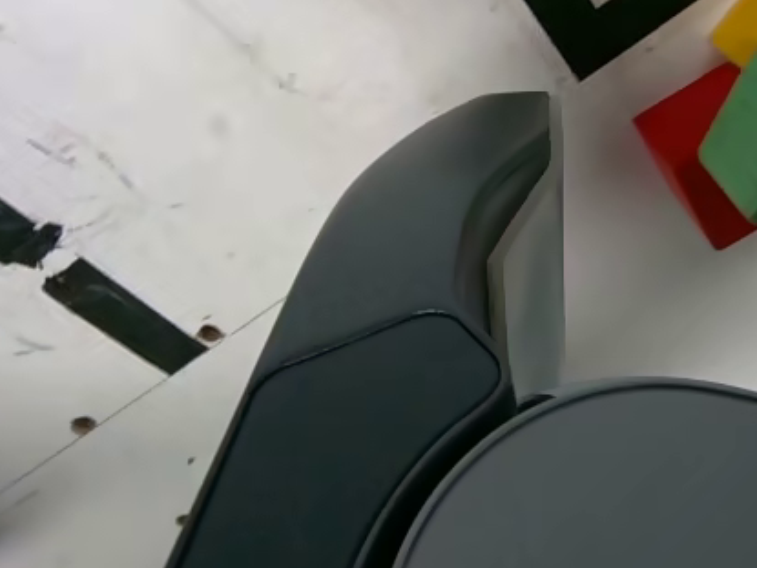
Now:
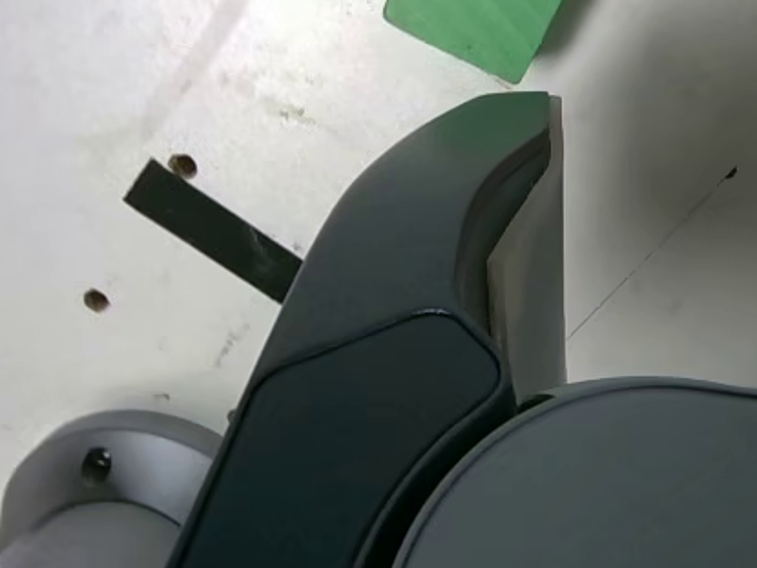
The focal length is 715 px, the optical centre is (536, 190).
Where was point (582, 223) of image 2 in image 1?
[312, 200]
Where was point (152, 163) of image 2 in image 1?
out of view
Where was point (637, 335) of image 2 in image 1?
hidden
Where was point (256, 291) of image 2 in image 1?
out of view
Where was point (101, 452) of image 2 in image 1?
out of view
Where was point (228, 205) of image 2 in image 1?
out of view
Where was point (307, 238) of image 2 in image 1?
out of view
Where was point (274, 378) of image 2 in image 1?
on the gripper
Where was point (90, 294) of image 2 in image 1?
out of view
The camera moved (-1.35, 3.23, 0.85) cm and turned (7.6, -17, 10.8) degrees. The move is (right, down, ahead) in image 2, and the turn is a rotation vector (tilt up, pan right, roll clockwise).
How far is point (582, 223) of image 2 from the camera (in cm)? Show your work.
In image 1: (312, 200)
Lens distortion: small
Without the rotation = (312, 200) rotated by (-7.6, 17, -10.8) degrees = (543, 314)
Parallax in y = 314 - 223 = 91 px
Pixels from centre = 314 - 190 = 124 px
Depth = (focal length * move down - pixels from centre * move ahead) / parallax = (715 * 3.23 - 124 * 0.85) / 91 = (2309.45 - 105.4) / 91 = 2204.05 / 91 = 24.2 cm
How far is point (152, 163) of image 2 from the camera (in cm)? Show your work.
In image 1: out of view, so can't triangulate
Depth by eye ≈ 23.6 cm
